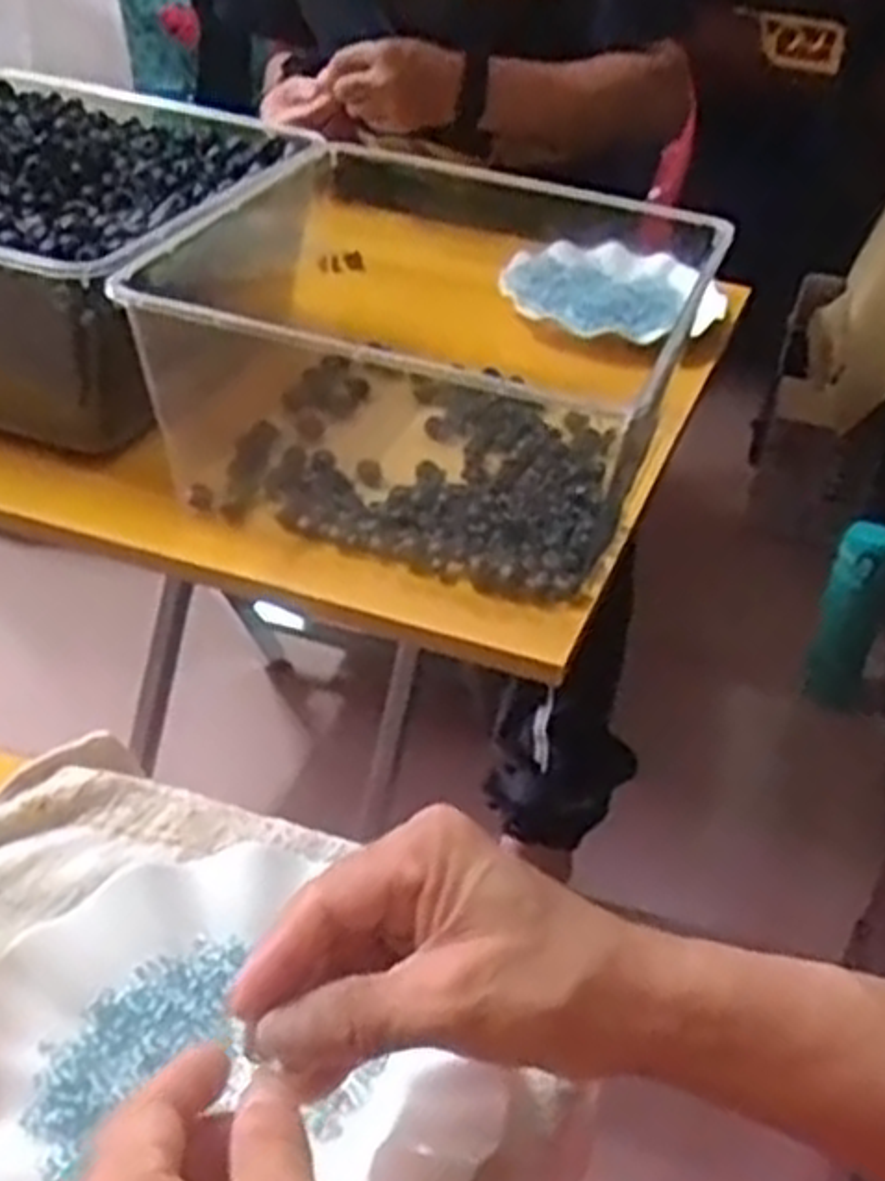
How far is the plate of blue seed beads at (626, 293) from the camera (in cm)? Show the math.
Opposite edges: (499, 276), (726, 308)
Actual size ≈ 18.8 cm
Size in the image = √((726 - 499)² + (308 - 276)²) = 229 px
Focal length ≈ 1250 px
Depth = focal length × actual size / size in the image = 1250 × 18.8 / 229 = 102.6 cm
